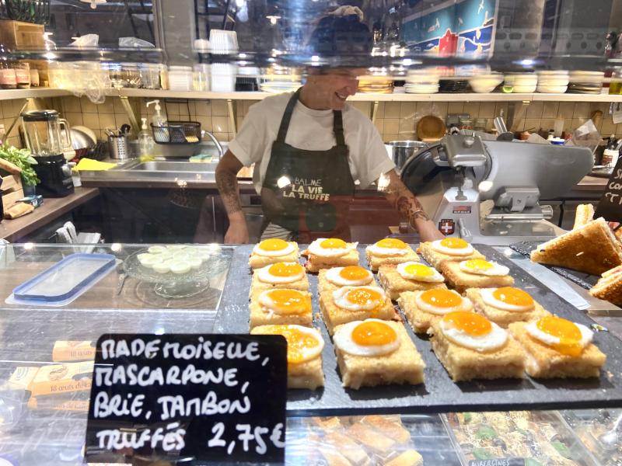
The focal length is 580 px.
(1) Camera distance of the blender? [m]
Solution: 3.00 m
(2) Is the smiling man more remote from the camera than point (41, 182)?
Solution: no
(3) In terms of depth, which comes first from the camera: point (148, 389) or the man's white t-shirt?
Solution: point (148, 389)
